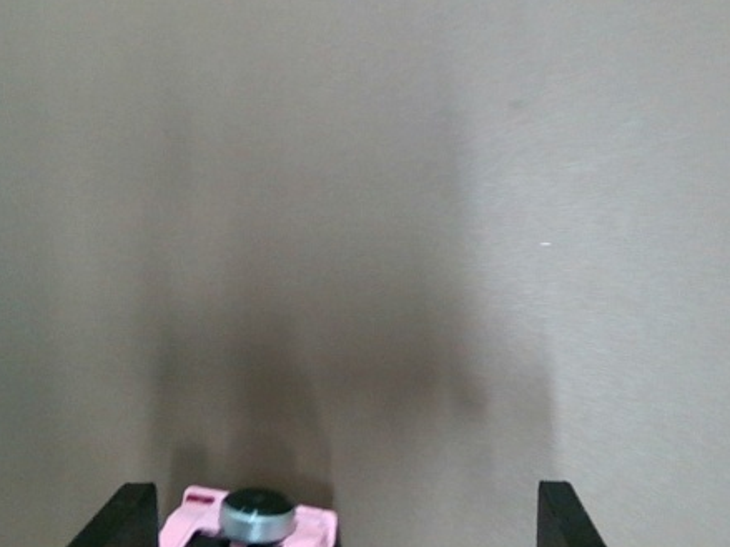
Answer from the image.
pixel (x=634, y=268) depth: 19.4 cm
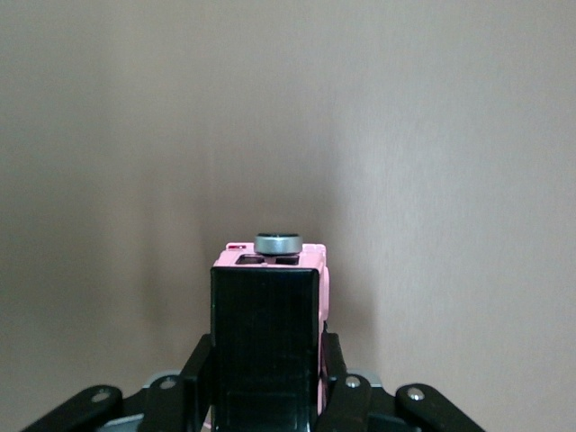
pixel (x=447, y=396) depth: 17.8 cm
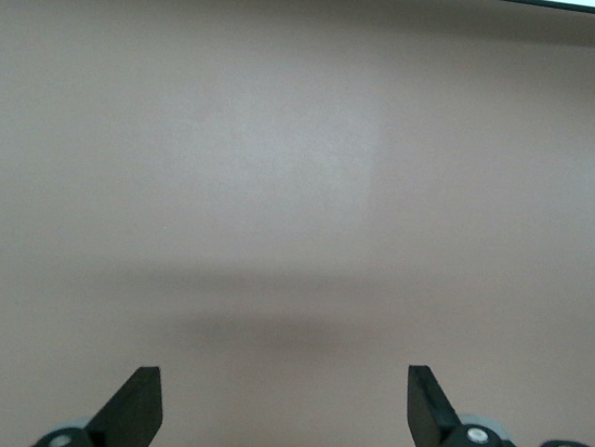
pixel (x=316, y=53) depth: 57.1 cm
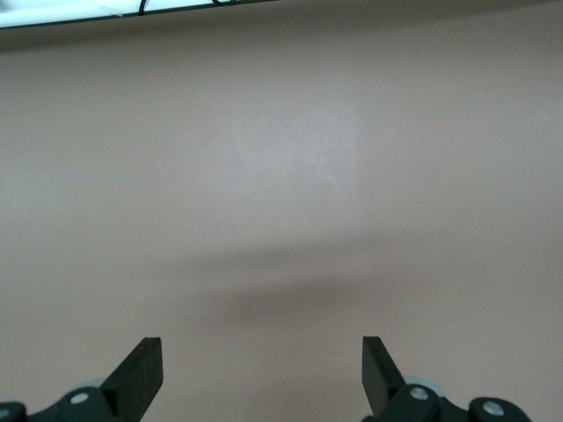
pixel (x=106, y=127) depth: 53.9 cm
